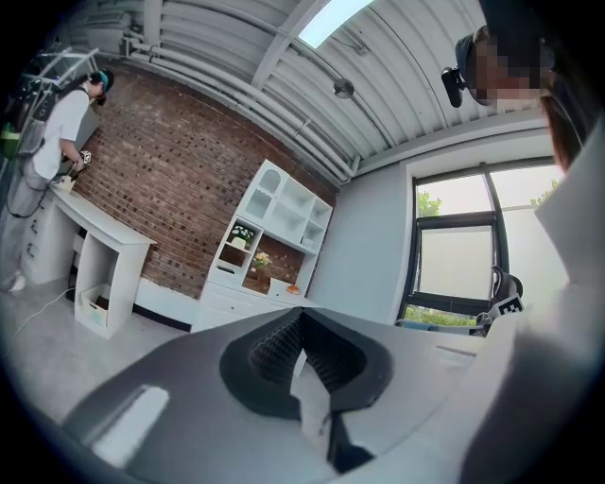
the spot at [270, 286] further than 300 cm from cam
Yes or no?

no

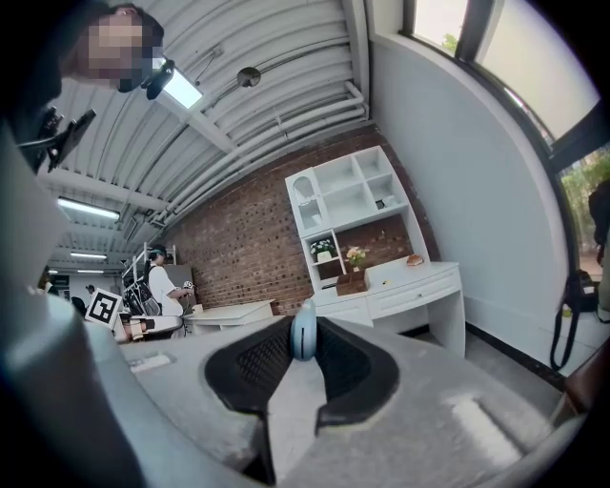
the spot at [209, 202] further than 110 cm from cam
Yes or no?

yes

